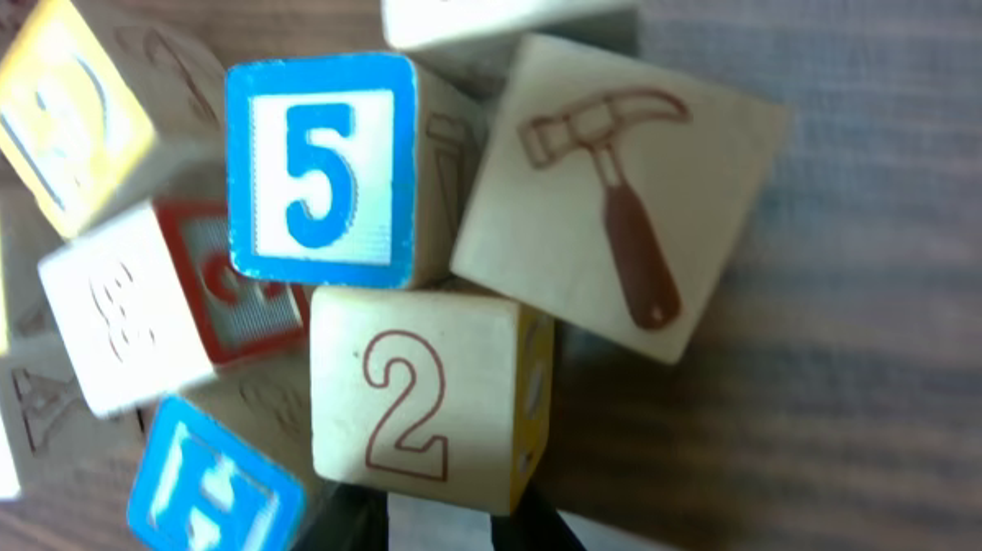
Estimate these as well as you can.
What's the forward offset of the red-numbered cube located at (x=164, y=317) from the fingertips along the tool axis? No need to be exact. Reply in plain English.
The red-numbered cube located at (x=164, y=317): 5 mm.

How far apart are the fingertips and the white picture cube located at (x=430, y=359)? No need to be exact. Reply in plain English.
About 36 mm.

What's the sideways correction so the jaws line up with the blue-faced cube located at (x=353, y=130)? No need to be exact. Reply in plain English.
For the blue-faced cube located at (x=353, y=130): 13 mm to the left.

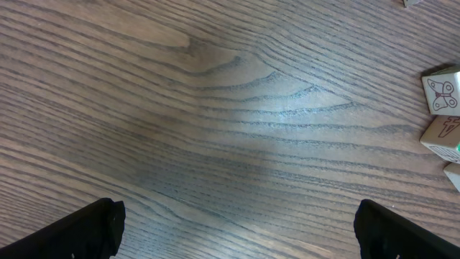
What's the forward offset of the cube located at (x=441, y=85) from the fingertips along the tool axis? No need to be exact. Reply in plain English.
The cube located at (x=441, y=85): 90 mm.

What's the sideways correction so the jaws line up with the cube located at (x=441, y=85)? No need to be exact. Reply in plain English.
For the cube located at (x=441, y=85): 149 mm to the right.

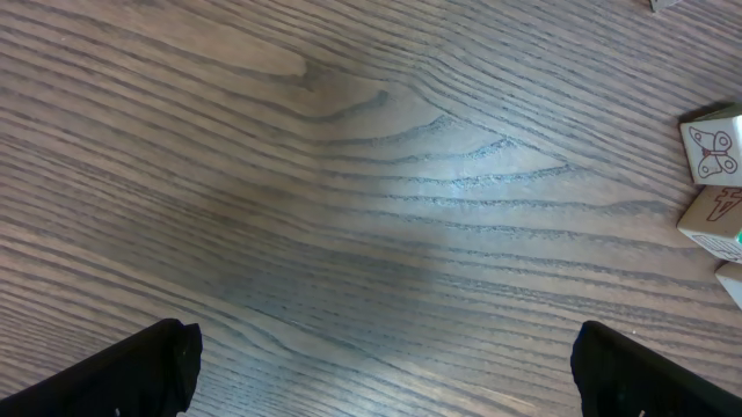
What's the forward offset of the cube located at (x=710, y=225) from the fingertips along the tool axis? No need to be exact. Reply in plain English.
The cube located at (x=710, y=225): 77 mm.

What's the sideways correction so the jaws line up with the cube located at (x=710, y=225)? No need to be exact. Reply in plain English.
For the cube located at (x=710, y=225): 152 mm to the right.

